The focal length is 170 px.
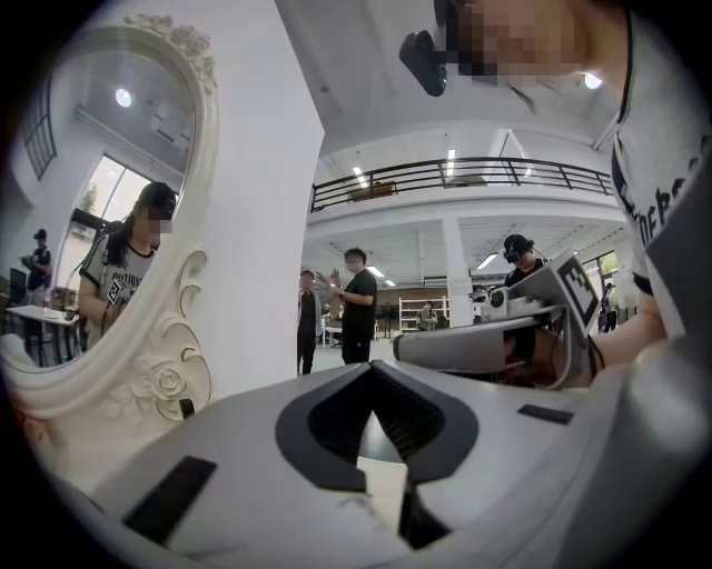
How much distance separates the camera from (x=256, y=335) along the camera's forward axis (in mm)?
382

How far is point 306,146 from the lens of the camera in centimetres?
58.4

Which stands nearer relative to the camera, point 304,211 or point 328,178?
point 304,211

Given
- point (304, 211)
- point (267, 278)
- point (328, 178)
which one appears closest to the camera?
point (267, 278)

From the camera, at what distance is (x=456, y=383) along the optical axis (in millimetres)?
69

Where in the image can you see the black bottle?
(186, 408)

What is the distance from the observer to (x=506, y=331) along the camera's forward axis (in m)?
0.091

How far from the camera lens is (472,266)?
12.161 ft

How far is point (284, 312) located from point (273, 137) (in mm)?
572

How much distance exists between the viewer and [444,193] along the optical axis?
2293 mm

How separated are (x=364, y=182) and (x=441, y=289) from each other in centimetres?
311.7

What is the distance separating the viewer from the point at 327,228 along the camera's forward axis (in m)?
2.985

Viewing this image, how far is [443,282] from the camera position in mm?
4090

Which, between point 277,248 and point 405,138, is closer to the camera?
point 277,248

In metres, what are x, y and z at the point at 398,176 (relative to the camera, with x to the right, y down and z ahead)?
(0.636, -1.873, 2.622)

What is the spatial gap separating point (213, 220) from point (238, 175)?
142 millimetres

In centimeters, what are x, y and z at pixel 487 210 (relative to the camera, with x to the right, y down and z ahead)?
(191.4, -110.4, 210.0)

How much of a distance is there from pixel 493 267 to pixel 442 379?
186.14 inches
